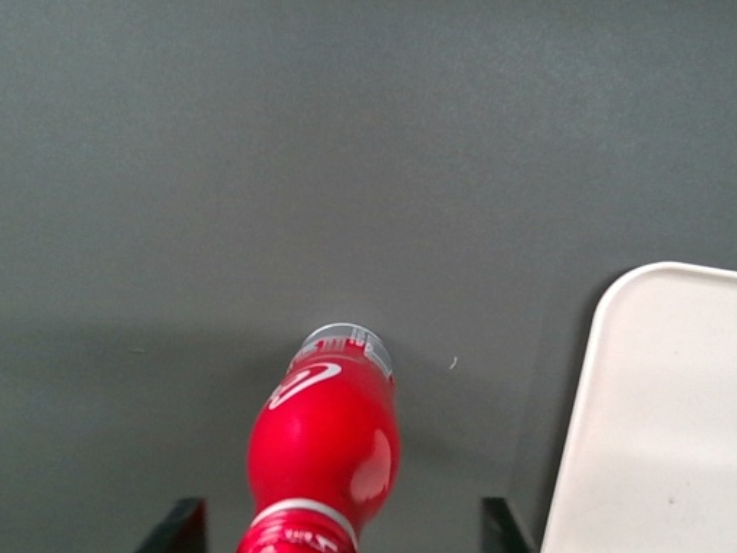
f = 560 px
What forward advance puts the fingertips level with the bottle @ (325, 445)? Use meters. 0.009 meters.
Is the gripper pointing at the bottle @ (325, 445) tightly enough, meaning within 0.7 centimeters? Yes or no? No.
